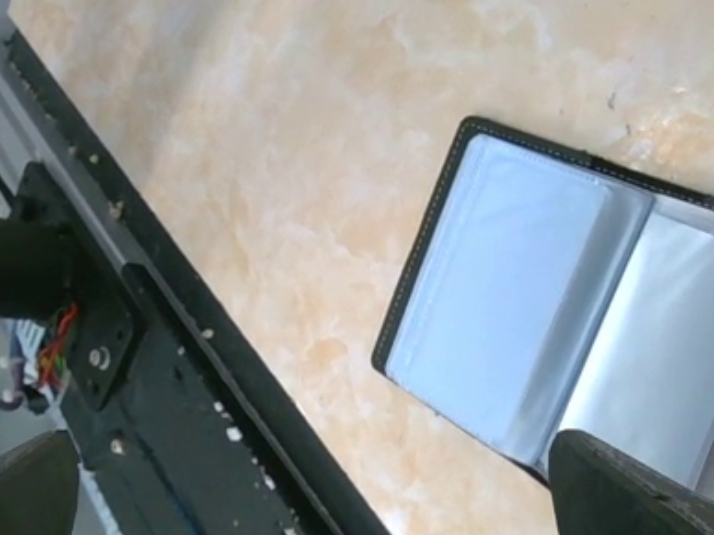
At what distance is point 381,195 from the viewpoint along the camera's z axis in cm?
33.4

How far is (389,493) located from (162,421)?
16.5 centimetres

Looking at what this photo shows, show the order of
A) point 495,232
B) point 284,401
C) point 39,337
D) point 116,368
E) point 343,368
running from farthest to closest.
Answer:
point 39,337 → point 116,368 → point 284,401 → point 343,368 → point 495,232

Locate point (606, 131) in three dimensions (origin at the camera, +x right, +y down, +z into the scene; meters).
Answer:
(0.081, -0.044, 0.266)

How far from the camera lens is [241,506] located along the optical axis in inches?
14.74

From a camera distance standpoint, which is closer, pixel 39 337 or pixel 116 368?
pixel 116 368

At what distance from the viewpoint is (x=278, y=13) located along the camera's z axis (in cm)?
39.4

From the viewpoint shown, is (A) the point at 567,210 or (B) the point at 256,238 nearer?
(A) the point at 567,210

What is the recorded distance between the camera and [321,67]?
368mm

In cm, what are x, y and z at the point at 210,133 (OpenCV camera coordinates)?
(-7.8, -7.0, 42.5)

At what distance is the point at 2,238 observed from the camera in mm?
467

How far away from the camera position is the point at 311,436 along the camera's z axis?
35.0cm

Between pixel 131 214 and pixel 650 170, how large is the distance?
1.073ft

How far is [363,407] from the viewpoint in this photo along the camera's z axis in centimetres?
32.8

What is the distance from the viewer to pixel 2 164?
616 mm

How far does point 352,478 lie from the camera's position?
0.327 m

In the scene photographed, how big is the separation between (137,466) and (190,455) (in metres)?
0.047

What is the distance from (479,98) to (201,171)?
17.9 centimetres

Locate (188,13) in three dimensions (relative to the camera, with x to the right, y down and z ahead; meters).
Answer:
(-0.094, -0.140, 0.452)

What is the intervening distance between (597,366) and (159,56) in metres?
0.331

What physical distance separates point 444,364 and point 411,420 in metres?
0.035

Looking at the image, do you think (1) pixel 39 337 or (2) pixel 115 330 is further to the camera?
(1) pixel 39 337

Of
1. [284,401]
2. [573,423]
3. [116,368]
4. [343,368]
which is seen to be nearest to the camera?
[573,423]
